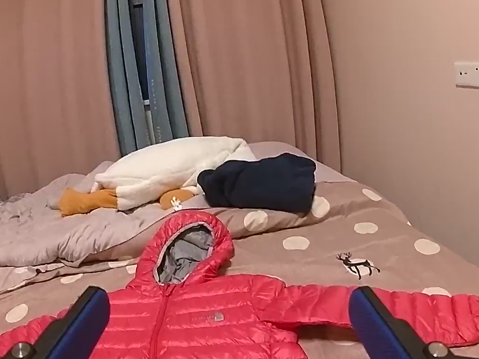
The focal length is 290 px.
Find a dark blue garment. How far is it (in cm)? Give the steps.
Pixel: (282, 181)
Endpoints: (198, 176), (314, 185)
Size in the image = sqrt((314 - 198)^2 + (185 - 176)^2) = 116 px
True size: about 31.9 cm
Distance from the camera = focal length * true size / size in the image = 290 * 31.9 / 116 = 79.8 cm
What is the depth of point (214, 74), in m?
1.342
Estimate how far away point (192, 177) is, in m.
0.883
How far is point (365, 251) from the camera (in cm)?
58.6
